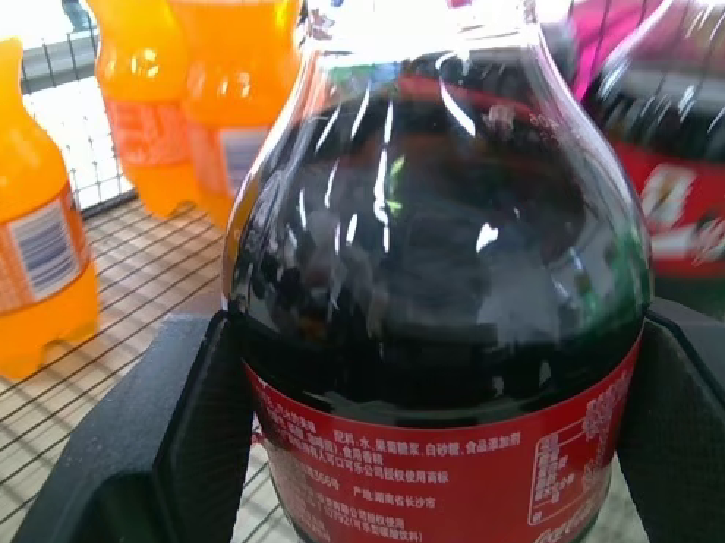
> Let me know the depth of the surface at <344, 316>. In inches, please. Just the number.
2.5
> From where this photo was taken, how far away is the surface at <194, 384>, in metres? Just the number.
0.068
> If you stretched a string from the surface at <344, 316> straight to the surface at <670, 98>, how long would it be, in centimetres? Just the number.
12.3
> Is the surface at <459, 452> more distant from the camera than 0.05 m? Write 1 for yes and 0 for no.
1
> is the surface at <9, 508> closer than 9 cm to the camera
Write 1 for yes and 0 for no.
0
